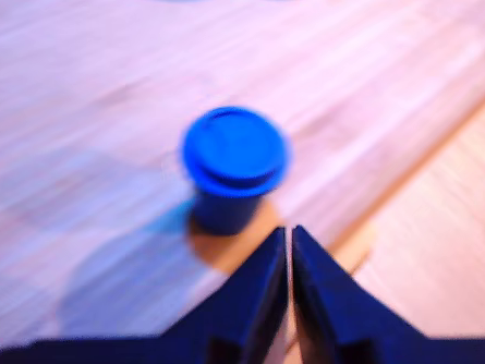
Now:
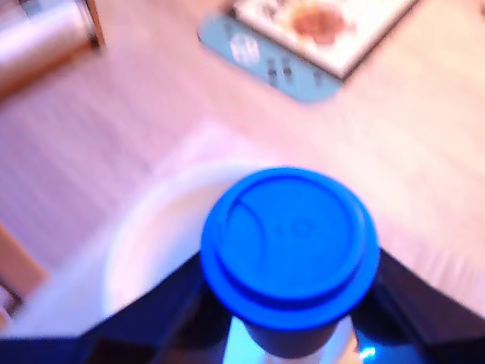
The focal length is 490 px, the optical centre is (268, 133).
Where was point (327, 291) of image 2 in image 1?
moved
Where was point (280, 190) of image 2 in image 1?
moved
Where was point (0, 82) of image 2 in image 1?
out of view
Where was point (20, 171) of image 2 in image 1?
hidden
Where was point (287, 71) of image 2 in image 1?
hidden
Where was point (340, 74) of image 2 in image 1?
hidden
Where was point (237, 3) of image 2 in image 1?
out of view
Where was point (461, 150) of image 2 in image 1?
[466, 135]
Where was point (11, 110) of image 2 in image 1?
hidden
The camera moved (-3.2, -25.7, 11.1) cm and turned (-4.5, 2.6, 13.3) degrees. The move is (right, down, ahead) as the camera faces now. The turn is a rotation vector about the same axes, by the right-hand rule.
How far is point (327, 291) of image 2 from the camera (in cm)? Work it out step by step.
Same point in image 1: it moved, so can't triangulate
Depth by eye ≈ 8.9 cm
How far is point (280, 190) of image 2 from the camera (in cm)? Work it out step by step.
Same point in image 1: it moved, so can't triangulate
Depth by eye ≈ 10.6 cm
